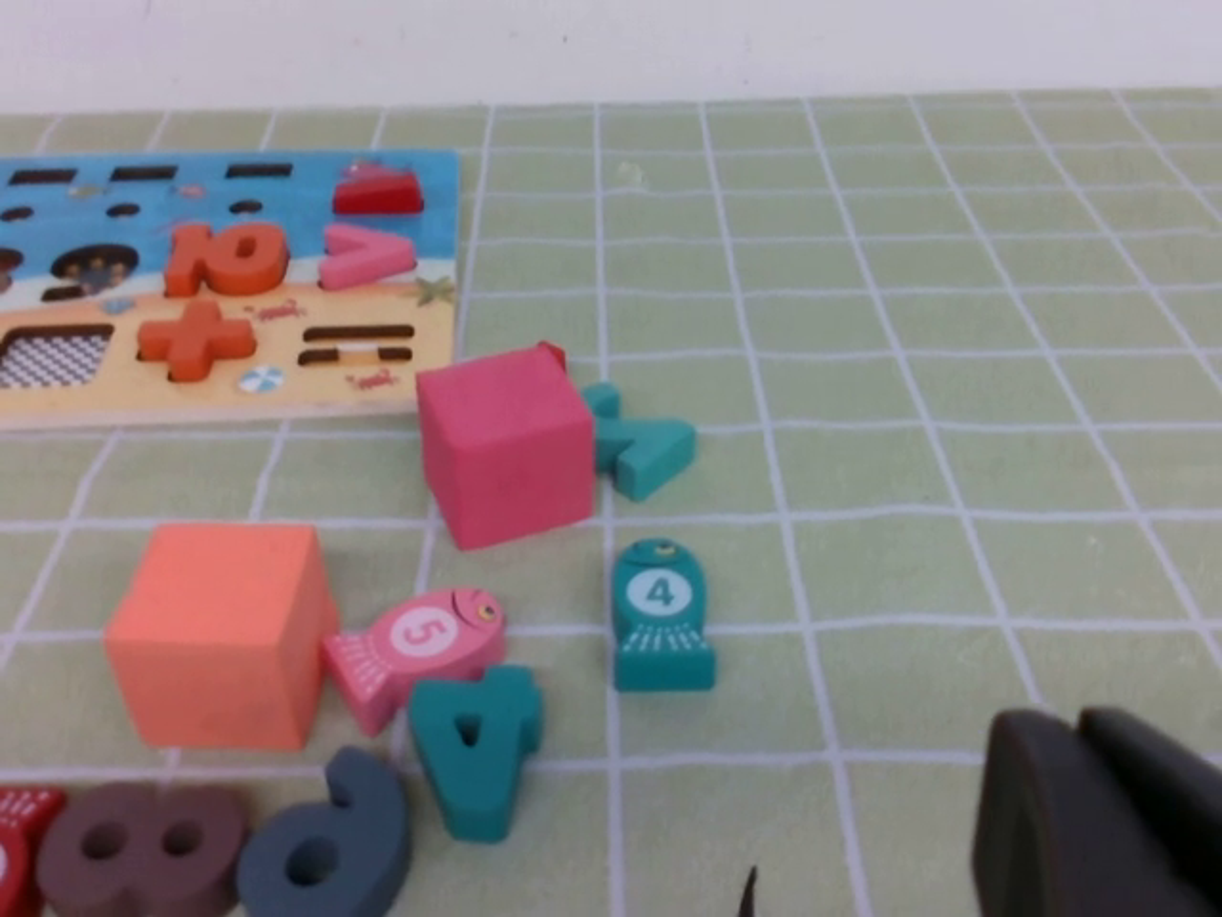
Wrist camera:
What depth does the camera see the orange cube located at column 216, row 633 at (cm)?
Looks like 23.5 centimeters.
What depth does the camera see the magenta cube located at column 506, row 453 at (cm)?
Looks like 28.8 centimeters.
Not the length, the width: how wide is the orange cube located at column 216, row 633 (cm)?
4.6 centimeters
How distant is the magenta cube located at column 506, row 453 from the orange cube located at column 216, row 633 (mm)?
They're about 85 millimeters apart.
